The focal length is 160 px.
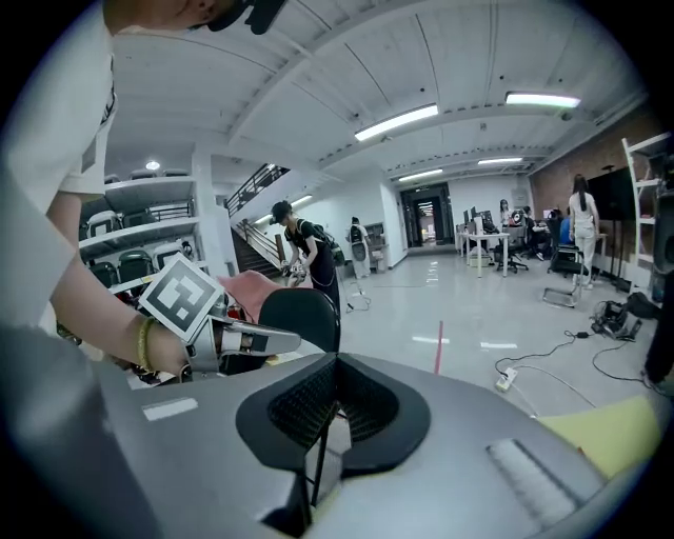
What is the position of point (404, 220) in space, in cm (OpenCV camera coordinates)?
(236.9, -189.1, 522.1)

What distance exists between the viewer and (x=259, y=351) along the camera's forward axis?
167 mm

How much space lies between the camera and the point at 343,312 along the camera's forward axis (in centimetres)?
218.7

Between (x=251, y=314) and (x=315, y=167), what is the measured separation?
3.313 m

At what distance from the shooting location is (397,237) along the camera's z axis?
465.7 cm

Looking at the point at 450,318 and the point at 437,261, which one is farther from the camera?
the point at 437,261

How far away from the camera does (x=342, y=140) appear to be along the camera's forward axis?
247.5 centimetres

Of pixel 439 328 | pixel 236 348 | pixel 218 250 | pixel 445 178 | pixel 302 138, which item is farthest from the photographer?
pixel 445 178

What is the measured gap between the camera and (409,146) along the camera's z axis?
2818 millimetres

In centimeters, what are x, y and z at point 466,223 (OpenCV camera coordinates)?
(320.5, -126.2, 325.6)

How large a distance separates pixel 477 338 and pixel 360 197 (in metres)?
4.046

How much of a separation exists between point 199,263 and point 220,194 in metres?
7.162

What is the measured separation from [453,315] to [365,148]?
309.7 centimetres

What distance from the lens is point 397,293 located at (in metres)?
2.480

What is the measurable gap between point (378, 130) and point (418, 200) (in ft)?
12.930

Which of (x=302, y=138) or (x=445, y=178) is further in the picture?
(x=445, y=178)

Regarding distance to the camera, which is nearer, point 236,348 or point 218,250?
point 236,348

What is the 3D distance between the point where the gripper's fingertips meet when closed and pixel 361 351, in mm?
1389

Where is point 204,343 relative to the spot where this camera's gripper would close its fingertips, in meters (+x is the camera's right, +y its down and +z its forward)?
(-0.120, 0.014, 0.013)

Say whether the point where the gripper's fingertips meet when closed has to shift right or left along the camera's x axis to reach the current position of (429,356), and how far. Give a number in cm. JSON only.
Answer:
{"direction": "right", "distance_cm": 71.9}

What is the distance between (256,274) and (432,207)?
577.3 cm

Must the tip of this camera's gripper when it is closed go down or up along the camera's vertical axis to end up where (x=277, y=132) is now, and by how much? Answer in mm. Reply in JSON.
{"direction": "up", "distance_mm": 2301}

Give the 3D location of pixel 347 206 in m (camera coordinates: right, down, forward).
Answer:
(0.265, -1.920, 4.337)

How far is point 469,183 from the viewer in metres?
3.839

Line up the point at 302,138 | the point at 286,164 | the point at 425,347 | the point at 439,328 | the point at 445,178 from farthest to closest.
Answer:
the point at 445,178 → the point at 286,164 → the point at 302,138 → the point at 439,328 → the point at 425,347

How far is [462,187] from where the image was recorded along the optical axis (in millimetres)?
3963

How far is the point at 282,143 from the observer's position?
227.5 centimetres
